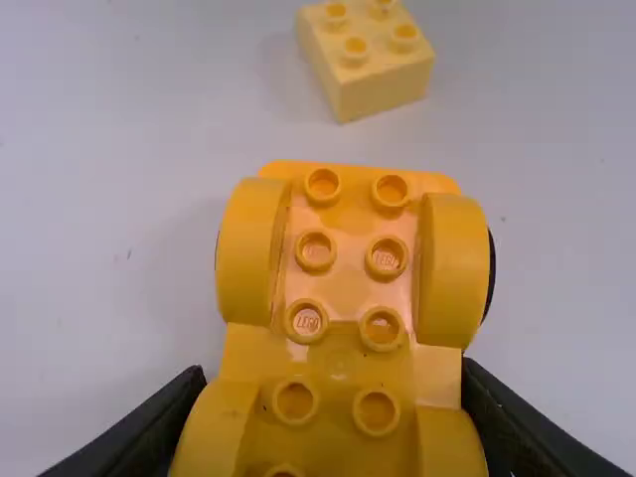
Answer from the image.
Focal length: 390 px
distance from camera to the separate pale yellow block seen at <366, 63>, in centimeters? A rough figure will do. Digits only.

12

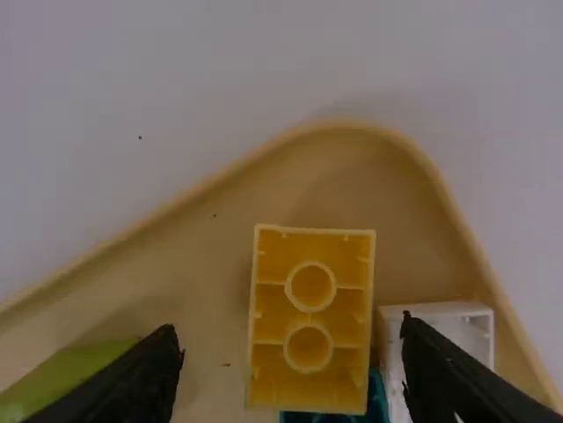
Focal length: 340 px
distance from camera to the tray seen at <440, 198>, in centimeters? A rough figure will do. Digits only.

11

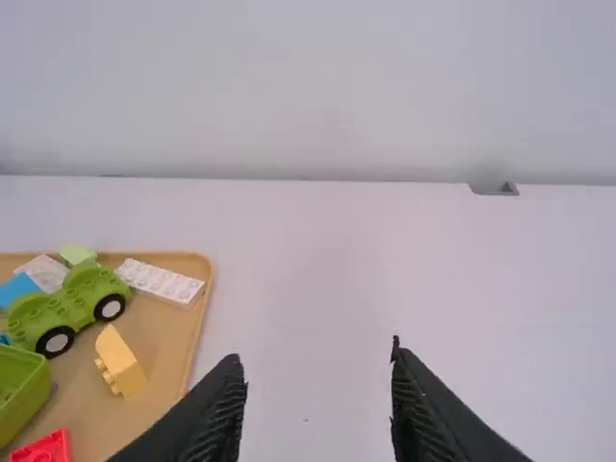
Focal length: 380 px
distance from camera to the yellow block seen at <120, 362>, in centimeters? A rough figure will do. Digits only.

28

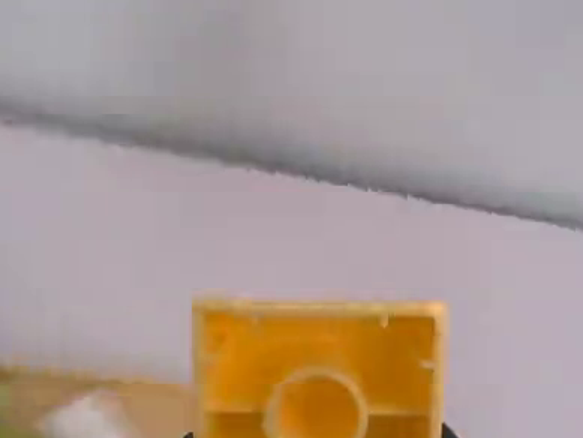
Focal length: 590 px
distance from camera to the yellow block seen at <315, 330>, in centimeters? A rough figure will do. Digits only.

7

